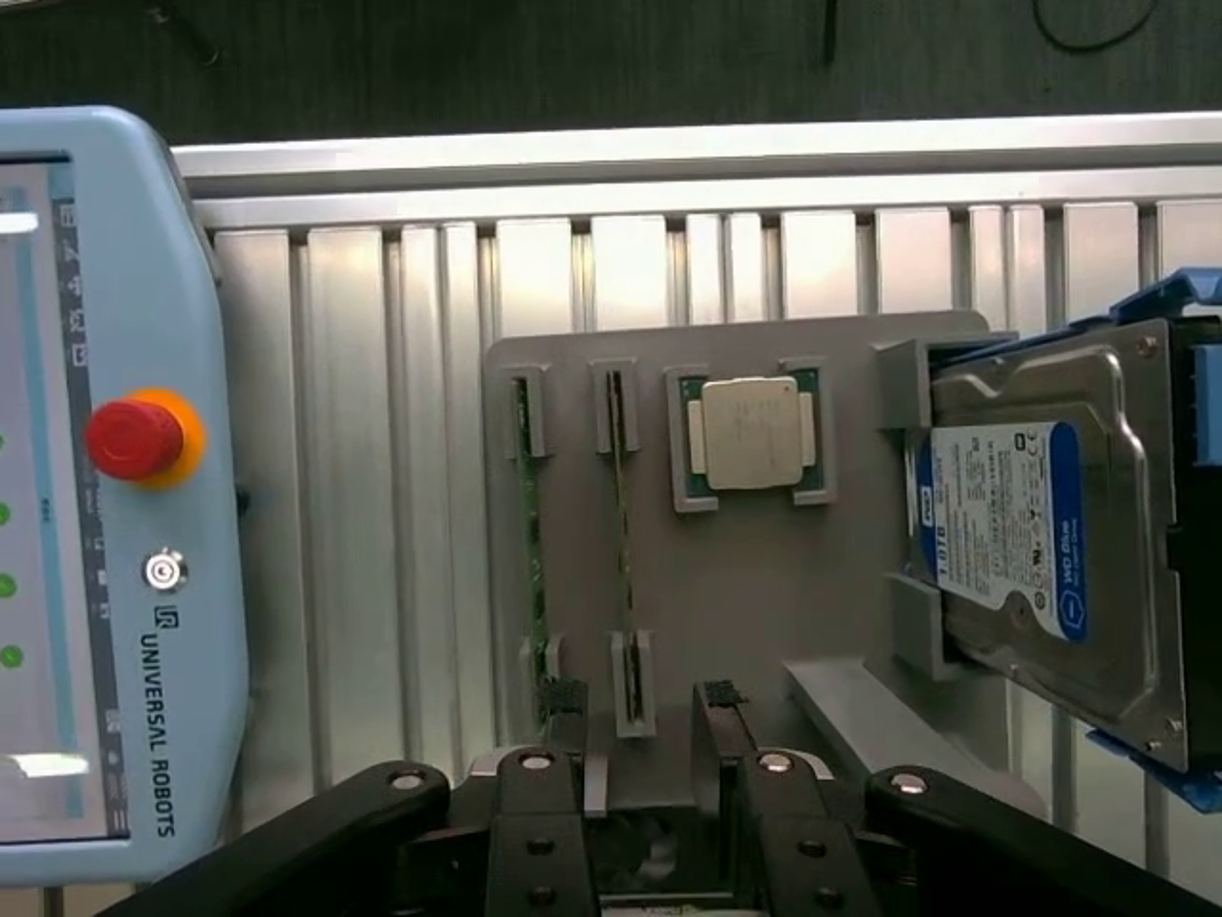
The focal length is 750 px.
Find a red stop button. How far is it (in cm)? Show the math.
Location: (134, 438)
Edges: (135, 398), (135, 480)
Size in pixels = 480 - 398 = 82 px
True size ≈ 2.9 cm
Distance from the camera = focal length · true size / size in pixels = 750 · 2.9 / 82 = 26.5 cm
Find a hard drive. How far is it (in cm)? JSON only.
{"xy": [1066, 478], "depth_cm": 19.7}
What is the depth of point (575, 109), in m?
1.157
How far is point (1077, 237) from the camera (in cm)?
31.5
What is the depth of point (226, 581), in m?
0.283
